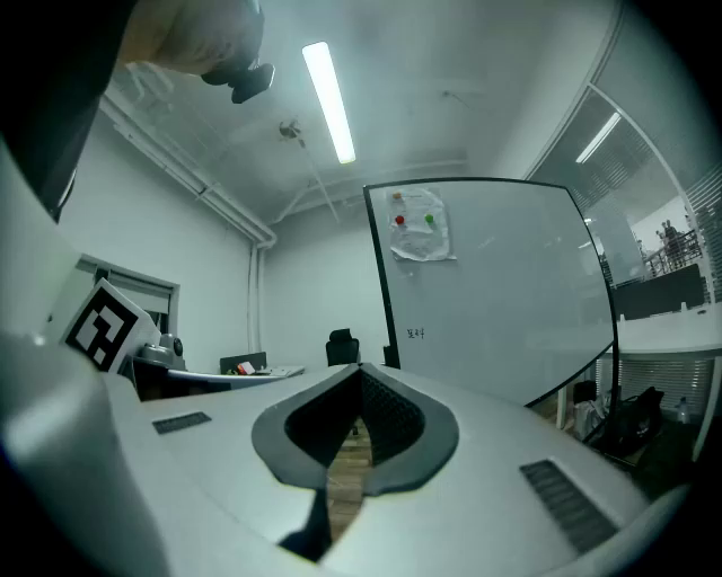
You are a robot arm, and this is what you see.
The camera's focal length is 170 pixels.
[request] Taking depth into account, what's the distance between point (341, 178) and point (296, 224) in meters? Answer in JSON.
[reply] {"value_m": 1.14}
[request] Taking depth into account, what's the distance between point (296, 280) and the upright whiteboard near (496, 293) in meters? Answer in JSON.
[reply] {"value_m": 2.63}
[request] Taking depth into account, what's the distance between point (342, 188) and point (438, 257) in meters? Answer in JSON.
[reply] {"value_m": 2.66}
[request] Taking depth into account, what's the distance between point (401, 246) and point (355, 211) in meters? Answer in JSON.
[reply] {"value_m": 2.54}
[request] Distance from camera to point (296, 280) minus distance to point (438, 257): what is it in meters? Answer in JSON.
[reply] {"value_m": 2.12}
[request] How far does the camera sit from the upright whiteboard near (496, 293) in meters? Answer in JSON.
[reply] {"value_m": 0.46}
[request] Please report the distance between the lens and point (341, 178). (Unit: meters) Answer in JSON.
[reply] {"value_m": 2.50}
